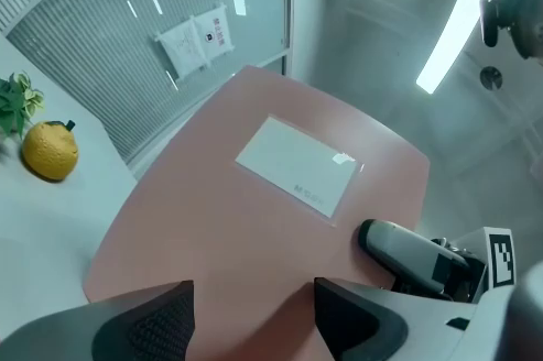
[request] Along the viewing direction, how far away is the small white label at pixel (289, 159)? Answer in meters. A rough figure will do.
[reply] 0.13 m
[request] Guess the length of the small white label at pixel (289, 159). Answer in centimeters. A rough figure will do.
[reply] 8 cm
